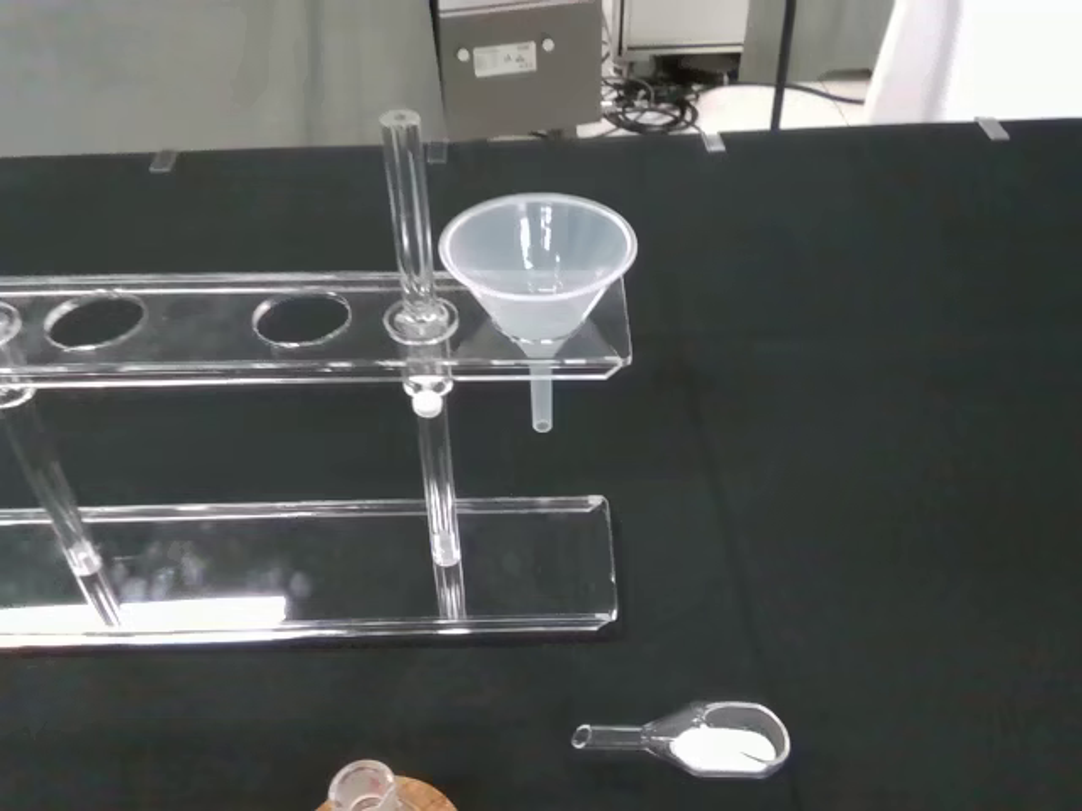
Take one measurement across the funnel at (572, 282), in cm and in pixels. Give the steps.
Physical size ≈ 7.4 cm
Edges: (495, 326), (637, 247)
Size in pixels = √((637 − 495)² + (326 − 247)²) = 162 px
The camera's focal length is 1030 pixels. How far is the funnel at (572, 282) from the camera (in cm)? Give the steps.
Distance from the camera = focal length × physical size ÷ size in pixels = 1030 × 7.4 ÷ 162 = 47.0 cm
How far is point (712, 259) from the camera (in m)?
0.866
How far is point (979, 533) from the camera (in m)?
0.637
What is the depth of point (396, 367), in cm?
47.0
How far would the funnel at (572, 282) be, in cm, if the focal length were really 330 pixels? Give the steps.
Distance from the camera = focal length × physical size ÷ size in pixels = 330 × 7.4 ÷ 162 = 15.1 cm
